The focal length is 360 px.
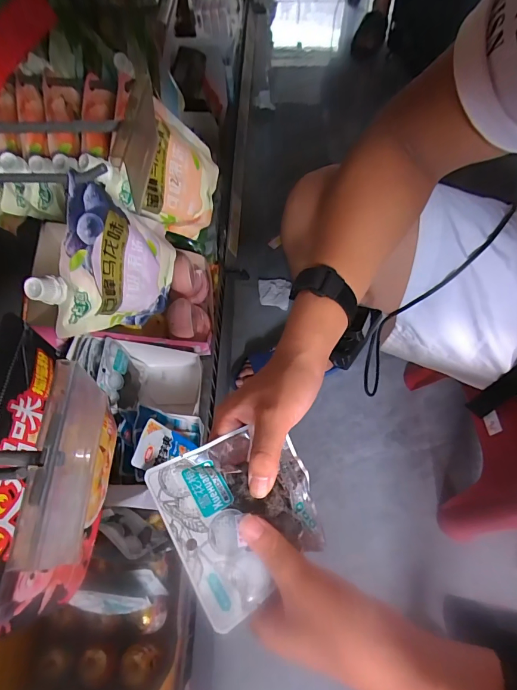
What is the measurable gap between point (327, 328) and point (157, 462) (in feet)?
1.085

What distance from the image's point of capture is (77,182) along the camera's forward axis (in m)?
0.278

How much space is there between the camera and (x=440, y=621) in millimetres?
562

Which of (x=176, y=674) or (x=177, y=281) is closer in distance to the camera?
(x=176, y=674)

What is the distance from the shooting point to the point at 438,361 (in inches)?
21.06

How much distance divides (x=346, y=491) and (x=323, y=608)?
55.4 centimetres

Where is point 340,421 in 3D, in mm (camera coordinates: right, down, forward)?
(191, 181, 826)

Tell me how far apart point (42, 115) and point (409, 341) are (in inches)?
19.82

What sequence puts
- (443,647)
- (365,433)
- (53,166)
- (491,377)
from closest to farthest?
(443,647)
(53,166)
(491,377)
(365,433)

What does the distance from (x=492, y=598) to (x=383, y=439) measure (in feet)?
1.086

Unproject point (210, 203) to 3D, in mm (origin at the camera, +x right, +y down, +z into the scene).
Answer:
(-60, -176, 481)

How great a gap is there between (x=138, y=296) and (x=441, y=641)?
368 mm

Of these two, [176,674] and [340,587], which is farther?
[176,674]

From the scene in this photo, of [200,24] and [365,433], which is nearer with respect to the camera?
[365,433]

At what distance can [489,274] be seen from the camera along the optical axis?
1.390ft

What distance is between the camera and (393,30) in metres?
1.330

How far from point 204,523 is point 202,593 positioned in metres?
0.044

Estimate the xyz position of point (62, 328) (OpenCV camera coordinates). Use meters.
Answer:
(-0.155, -0.011, 0.295)

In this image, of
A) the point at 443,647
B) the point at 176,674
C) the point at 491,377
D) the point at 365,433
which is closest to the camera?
the point at 443,647

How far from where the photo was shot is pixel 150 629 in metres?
0.443

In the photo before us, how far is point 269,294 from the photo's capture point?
0.974 metres

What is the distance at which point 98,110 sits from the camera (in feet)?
1.203

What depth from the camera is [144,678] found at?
41.5cm
